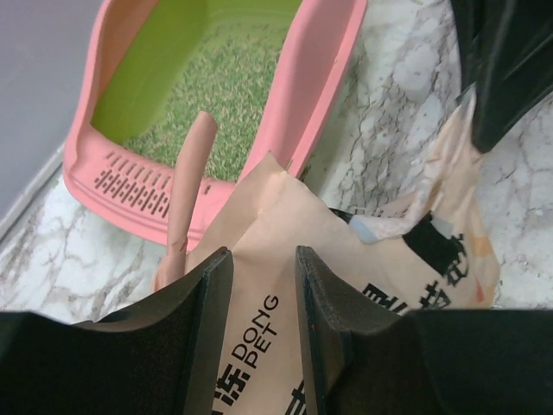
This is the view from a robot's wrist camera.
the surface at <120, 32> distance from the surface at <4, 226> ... 13 inches
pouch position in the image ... <346, 246>
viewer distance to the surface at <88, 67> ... 14 inches
